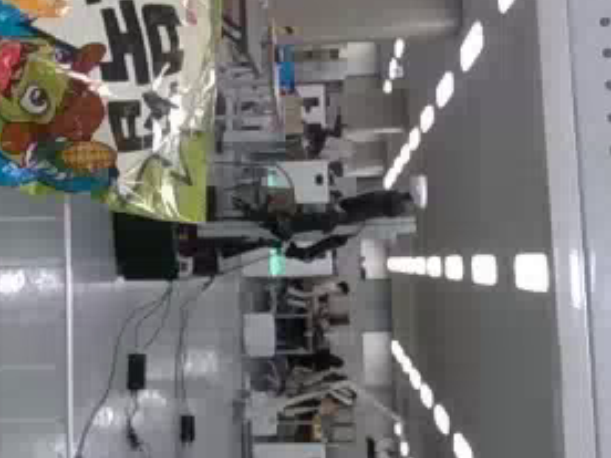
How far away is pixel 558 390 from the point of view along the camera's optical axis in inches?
17.30

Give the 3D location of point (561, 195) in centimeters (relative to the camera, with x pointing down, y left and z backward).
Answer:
(-1.7, -12.2, -43.7)

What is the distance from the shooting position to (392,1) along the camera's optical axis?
6210 mm

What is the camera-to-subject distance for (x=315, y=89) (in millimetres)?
6276

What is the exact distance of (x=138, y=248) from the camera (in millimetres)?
4228

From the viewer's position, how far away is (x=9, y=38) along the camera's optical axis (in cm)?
36.9

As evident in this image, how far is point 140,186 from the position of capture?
1.418ft

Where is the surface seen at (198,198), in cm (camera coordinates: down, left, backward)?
(-1.7, 5.7, -46.0)

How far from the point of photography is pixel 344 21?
6.189 m

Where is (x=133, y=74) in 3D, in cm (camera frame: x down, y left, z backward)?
(-7.5, 8.3, -41.1)

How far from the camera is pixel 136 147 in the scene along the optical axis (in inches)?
16.61

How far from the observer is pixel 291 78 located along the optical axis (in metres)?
6.220

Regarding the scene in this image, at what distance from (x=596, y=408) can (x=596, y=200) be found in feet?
0.326
